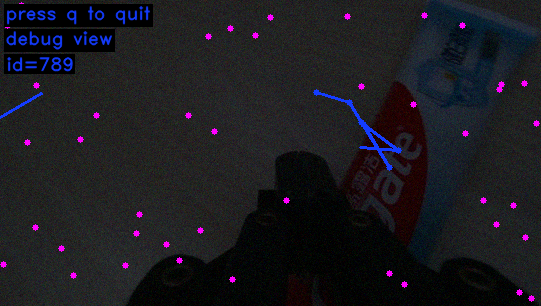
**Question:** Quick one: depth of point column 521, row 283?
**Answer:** About 0.104 meters.

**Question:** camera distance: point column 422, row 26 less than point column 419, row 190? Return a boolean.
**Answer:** False

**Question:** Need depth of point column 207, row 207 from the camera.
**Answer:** About 0.138 meters.

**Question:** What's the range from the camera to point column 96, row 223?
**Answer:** About 0.144 meters.

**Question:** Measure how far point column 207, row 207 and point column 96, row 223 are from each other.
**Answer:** About 0.061 meters.

